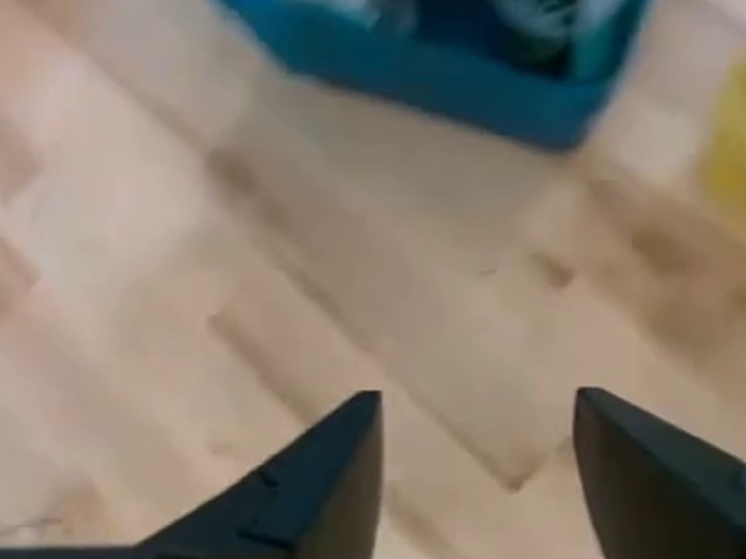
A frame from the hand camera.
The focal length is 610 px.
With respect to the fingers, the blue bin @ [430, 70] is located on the left.
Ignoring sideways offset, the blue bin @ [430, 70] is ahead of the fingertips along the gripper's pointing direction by 0.171 meters.
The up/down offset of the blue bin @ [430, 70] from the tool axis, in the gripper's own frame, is 0.063 meters up.
